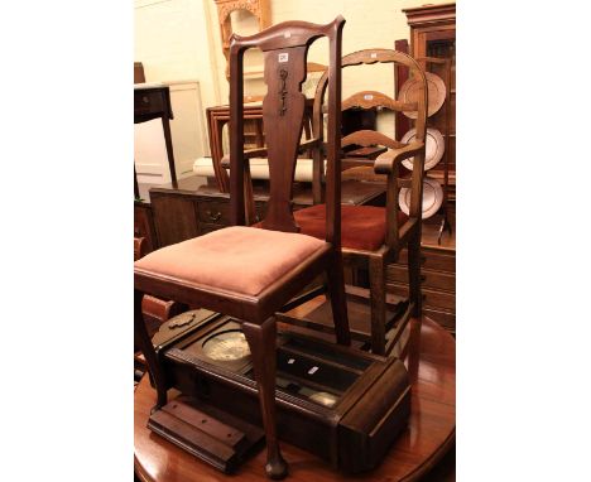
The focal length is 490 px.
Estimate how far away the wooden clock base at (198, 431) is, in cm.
130.8
